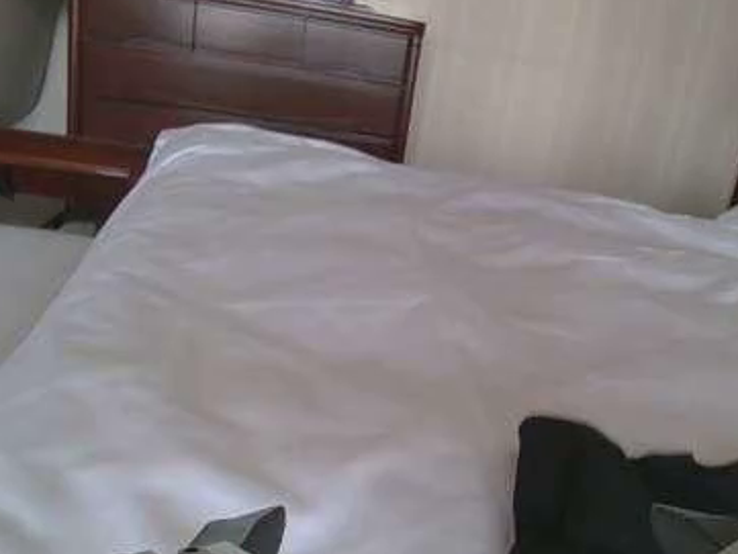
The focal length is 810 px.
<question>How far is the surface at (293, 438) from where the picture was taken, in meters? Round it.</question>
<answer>approx. 0.44 meters</answer>
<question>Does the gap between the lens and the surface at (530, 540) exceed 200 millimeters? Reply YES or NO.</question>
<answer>YES</answer>
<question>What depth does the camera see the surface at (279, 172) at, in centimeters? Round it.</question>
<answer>approx. 115 centimeters</answer>
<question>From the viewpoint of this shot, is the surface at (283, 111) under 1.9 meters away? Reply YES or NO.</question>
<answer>NO</answer>
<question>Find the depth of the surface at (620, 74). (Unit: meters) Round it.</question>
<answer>approx. 3.38 meters</answer>
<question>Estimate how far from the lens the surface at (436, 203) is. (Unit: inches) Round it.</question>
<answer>approx. 44 inches</answer>
